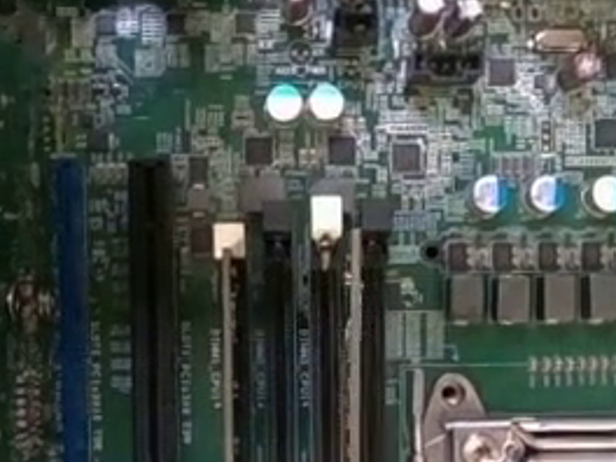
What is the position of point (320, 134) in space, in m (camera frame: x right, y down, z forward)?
(0.003, -0.021, 0.213)

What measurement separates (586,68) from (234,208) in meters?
0.082

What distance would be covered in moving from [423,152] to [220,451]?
0.269ft

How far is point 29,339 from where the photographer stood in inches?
6.89

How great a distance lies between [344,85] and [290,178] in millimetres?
24

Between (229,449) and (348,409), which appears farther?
(348,409)

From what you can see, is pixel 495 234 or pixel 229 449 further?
pixel 495 234

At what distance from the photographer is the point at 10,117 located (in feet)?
0.555

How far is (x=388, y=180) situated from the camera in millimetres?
212

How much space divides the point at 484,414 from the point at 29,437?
0.329 feet

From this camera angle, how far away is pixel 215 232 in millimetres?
190

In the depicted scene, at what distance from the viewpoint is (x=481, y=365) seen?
0.209 meters

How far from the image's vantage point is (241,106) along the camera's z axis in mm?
213

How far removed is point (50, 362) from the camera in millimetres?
187

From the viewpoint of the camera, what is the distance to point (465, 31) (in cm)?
21.3

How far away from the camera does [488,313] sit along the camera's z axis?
0.209 meters

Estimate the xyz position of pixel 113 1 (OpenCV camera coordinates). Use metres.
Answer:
(-0.044, -0.051, 0.215)

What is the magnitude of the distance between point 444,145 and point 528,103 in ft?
0.070

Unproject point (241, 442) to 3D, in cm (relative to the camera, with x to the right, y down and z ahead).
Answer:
(-1.5, 4.7, 20.2)

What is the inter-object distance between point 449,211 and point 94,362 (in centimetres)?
8.8
